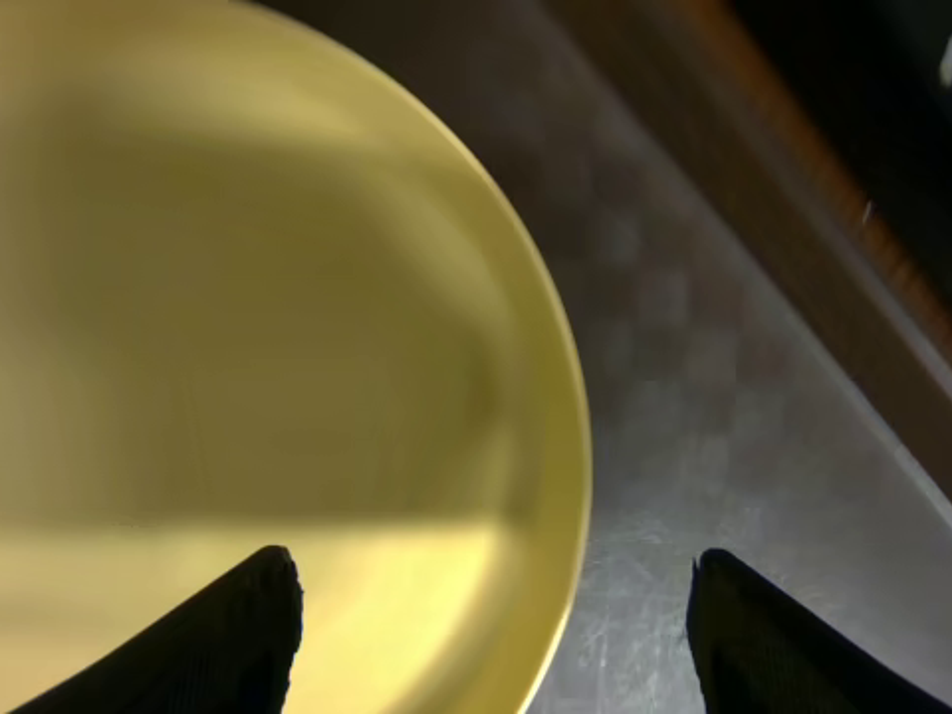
1. tcp to the yellow plate @ (211, 350) along the approach axis, how far
Give it in cm. No need to be exact. Use a full sentence.
Ignoring sideways offset, the yellow plate @ (211, 350) is ahead of the fingertips along the approach axis by 6 centimeters.
2. In the image from the wrist camera, what shift lines the gripper up on the yellow plate @ (211, 350), in cm? No need to be exact. Use a full sentence.
Centering the claw on the yellow plate @ (211, 350) means moving it 6 centimeters left and 1 centimeter up.
